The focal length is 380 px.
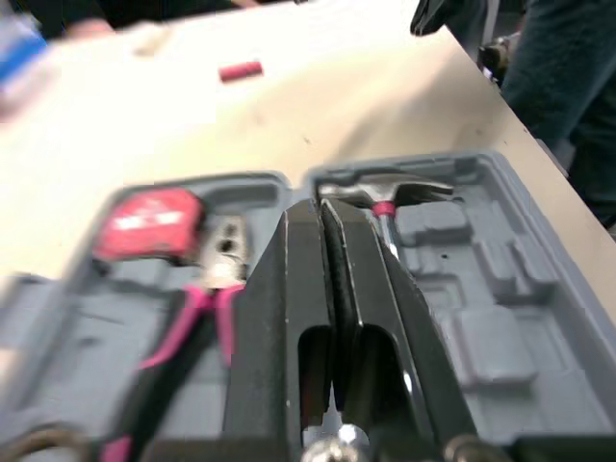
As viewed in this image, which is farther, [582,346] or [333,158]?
[333,158]

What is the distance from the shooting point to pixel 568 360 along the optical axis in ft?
0.475

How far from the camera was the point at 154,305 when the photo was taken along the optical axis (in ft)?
0.660

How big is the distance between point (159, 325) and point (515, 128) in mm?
290

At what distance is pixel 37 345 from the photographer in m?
0.185

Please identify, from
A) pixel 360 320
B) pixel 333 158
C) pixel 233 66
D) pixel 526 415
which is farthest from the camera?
pixel 233 66

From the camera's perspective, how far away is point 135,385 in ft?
0.499

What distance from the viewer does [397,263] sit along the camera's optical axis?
7.0 cm

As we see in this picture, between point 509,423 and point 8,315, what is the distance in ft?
0.931

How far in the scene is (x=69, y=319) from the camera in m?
0.189

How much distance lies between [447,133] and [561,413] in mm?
223

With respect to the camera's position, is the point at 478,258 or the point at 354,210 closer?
the point at 354,210

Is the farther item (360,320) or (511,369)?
(511,369)

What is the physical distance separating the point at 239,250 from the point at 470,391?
0.123 meters

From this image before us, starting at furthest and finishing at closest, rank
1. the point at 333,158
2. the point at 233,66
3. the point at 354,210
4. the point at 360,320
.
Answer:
the point at 233,66, the point at 333,158, the point at 354,210, the point at 360,320

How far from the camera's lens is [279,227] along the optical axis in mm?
76

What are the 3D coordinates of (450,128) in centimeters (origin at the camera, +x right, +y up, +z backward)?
(11.7, 8.4, -30.4)

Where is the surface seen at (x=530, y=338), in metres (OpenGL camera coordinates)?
(0.094, -0.045, -0.155)

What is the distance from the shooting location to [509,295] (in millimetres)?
166

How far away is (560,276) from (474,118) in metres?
0.188

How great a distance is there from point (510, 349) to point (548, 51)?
2.170 ft

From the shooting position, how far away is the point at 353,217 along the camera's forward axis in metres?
0.079

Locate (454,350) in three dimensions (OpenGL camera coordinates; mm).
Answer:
(61, -50, -154)
